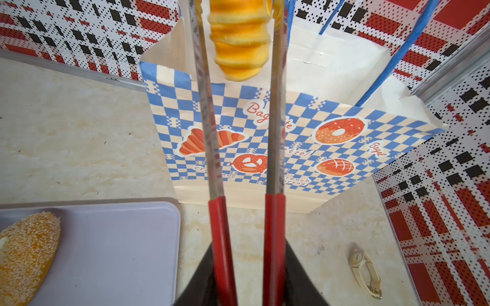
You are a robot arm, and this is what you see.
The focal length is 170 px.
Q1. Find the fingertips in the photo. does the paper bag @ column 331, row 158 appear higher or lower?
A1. higher

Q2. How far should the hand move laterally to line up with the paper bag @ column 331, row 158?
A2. right: 10.5 centimetres

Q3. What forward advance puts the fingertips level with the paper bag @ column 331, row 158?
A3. ~12.3 centimetres

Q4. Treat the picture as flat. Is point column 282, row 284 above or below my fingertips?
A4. below

